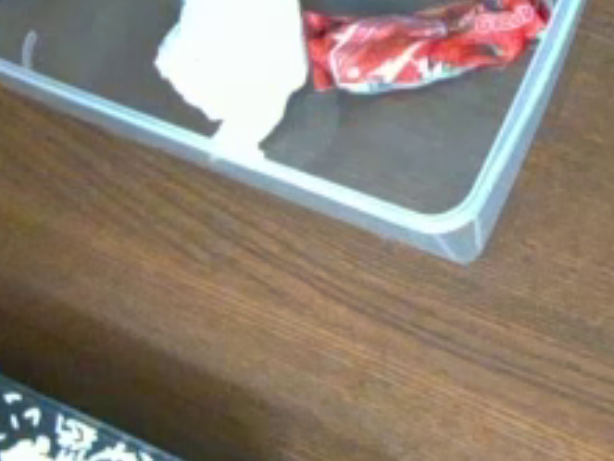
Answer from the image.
Query: Report the depth value at the spot at (512,342). (in inches) Reply in plain English.
Result: The spot at (512,342) sits about 15.6 inches away.
Query: Roughly how far is the spot at (498,26) from the spot at (56,23) in the actual scene in inches? Reply in plain English.
Result: Roughly 9.8 inches in a straight line.
Query: Where along the depth axis is the spot at (498,26), counting from the camera in inches? Reply in plain English.
Result: About 16.1 inches from the camera.
Query: Is the spot at (29,201) or the spot at (526,4) the nearer one? Reply in plain English.
Result: The spot at (526,4), it seems.
